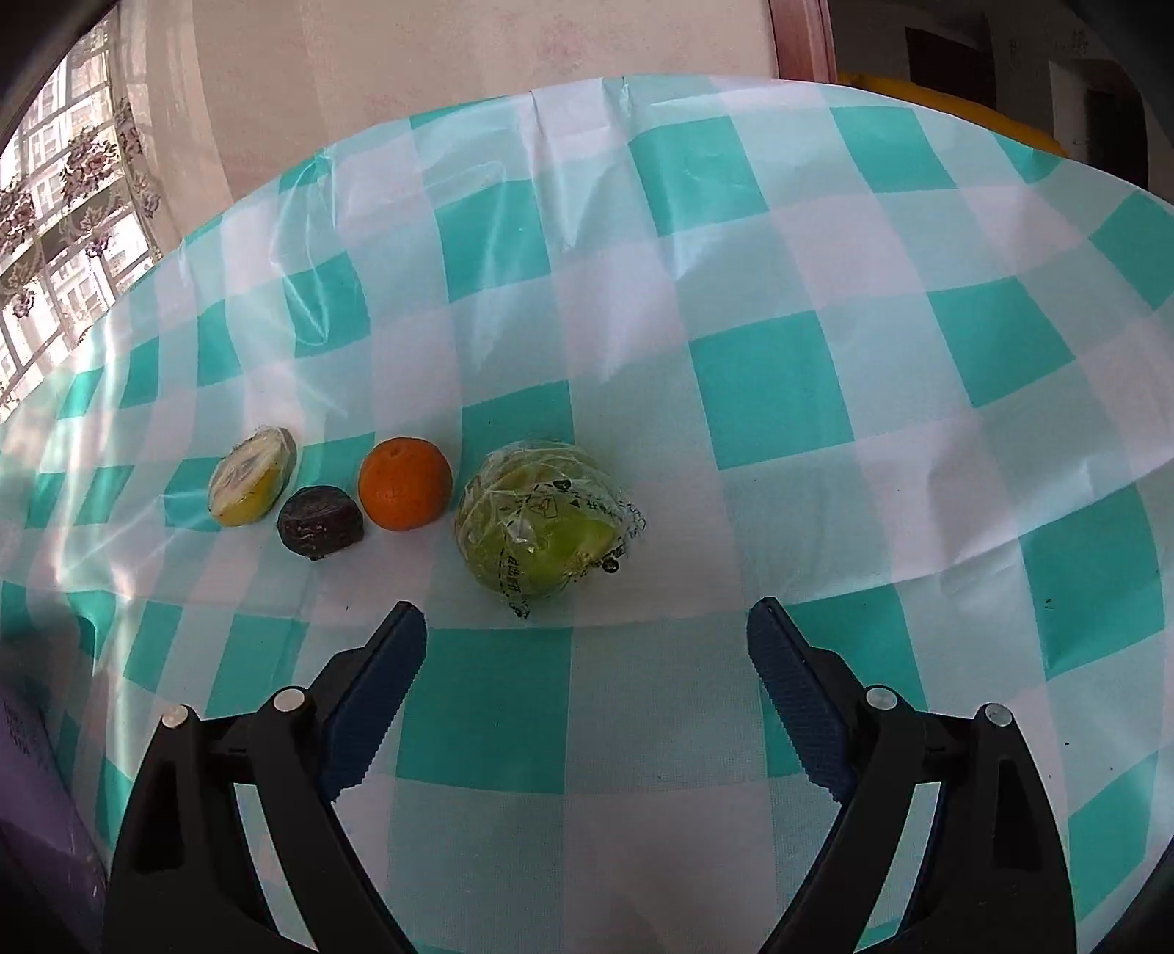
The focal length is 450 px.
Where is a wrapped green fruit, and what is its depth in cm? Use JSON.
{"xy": [543, 529], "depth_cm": 13.9}
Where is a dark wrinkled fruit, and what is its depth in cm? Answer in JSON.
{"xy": [321, 523], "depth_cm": 17.3}
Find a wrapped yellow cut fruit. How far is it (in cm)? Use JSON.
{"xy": [251, 478], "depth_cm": 19.5}
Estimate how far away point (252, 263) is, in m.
0.20
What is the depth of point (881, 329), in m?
0.15
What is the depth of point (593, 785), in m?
0.11
